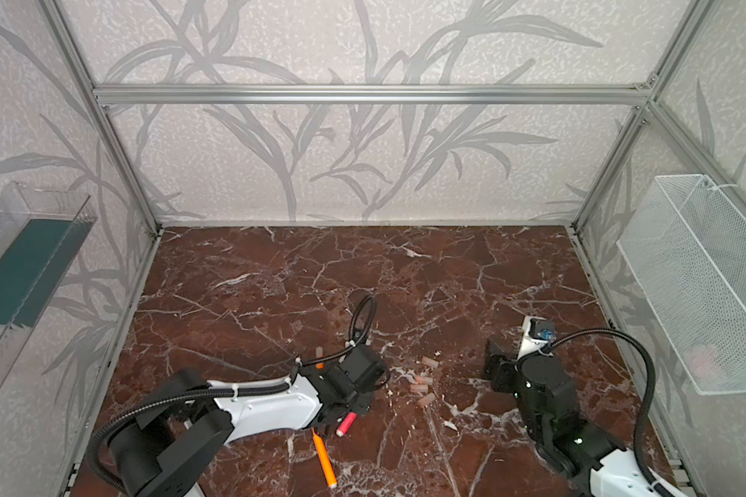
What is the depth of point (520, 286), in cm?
110.8
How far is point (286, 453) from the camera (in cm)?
85.4
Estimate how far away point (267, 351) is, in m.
0.995
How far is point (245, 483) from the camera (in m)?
0.822
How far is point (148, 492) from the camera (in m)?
0.436
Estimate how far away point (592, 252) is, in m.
1.238
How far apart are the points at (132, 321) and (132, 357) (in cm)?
9.5
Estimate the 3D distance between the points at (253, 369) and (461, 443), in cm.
44.7
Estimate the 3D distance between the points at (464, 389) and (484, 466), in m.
0.155
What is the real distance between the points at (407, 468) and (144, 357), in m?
0.606
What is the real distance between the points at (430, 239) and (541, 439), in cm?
66.3
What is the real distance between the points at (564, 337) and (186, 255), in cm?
91.0
